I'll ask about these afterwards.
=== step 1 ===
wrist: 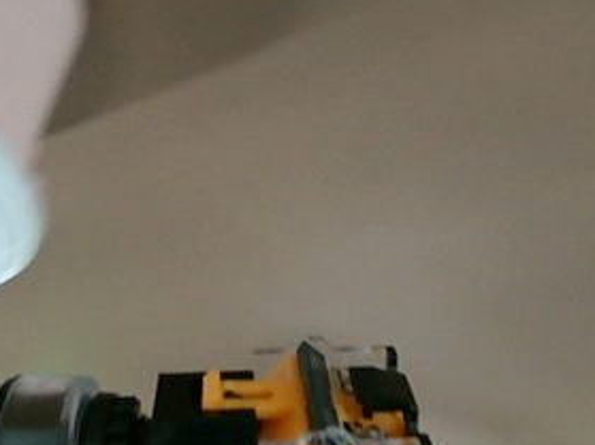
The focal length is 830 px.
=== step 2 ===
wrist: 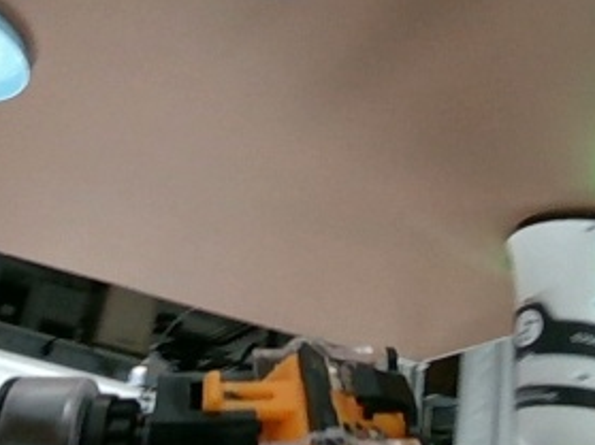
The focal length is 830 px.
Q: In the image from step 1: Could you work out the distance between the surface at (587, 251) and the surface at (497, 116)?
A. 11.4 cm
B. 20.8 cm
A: A.
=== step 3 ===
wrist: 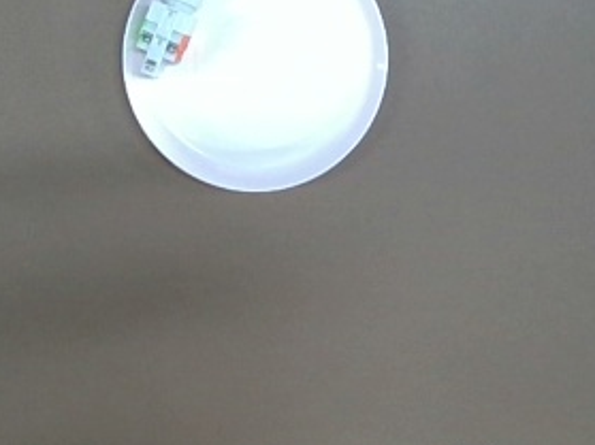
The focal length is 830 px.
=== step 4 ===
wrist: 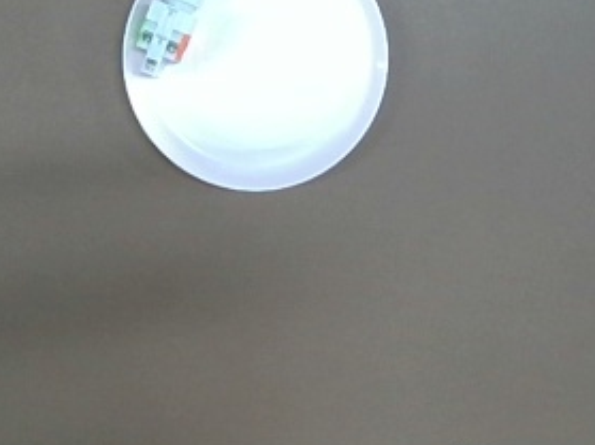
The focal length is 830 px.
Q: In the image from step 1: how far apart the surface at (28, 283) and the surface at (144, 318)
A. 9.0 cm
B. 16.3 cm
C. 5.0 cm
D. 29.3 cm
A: A.
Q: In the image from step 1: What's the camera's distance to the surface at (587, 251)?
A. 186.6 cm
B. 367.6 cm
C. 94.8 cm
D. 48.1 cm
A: D.
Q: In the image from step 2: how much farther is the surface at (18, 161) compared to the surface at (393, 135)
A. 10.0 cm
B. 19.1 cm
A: B.
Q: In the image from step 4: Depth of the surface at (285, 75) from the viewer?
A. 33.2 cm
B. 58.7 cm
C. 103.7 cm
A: B.
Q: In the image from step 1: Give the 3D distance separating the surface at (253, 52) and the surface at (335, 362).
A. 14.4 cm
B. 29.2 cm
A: B.
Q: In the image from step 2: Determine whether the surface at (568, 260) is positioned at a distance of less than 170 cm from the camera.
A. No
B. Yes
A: B.
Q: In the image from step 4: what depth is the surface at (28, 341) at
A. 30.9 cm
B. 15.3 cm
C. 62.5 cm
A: C.
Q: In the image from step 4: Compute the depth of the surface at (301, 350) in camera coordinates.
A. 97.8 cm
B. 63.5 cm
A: B.
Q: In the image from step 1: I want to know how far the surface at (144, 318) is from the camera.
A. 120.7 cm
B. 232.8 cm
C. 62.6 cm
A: C.
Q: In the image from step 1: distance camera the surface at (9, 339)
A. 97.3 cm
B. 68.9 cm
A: B.
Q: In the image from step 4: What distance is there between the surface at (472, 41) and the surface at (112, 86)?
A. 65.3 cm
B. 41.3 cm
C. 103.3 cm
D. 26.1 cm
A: D.
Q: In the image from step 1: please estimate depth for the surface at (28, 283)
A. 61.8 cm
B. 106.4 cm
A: A.
